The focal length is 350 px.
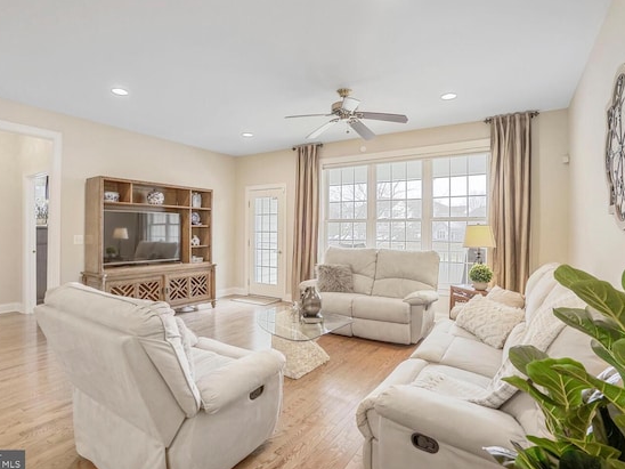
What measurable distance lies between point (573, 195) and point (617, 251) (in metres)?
2.00

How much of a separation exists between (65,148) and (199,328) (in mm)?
2871

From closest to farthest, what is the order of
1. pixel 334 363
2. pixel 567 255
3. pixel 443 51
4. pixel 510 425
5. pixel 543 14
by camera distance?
1. pixel 510 425
2. pixel 543 14
3. pixel 443 51
4. pixel 334 363
5. pixel 567 255

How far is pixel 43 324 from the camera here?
1768mm

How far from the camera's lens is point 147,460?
160cm

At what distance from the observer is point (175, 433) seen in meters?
1.58

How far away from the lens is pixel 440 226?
5048 mm

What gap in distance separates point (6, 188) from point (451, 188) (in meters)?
6.59

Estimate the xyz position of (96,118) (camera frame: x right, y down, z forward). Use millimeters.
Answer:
(-2846, -1533, 4621)

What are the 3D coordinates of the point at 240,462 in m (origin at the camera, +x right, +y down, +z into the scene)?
(-0.40, 1.25, 1.95)

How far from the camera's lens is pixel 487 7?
7.57 feet

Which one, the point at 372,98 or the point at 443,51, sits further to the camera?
the point at 372,98

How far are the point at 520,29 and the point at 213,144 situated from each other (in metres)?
4.72

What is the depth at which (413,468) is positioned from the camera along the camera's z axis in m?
1.50

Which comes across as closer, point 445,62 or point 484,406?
point 484,406

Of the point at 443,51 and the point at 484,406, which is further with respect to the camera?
the point at 443,51

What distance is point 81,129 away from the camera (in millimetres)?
4657

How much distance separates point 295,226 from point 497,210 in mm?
3084

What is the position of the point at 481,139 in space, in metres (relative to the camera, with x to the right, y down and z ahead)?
(2.23, -1.25, 4.63)

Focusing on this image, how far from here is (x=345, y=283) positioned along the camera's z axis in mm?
4674

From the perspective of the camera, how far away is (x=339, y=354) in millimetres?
3679

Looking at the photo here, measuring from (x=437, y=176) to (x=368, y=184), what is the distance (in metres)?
1.05

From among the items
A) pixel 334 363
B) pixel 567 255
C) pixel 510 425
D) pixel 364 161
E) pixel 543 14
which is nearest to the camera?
pixel 510 425
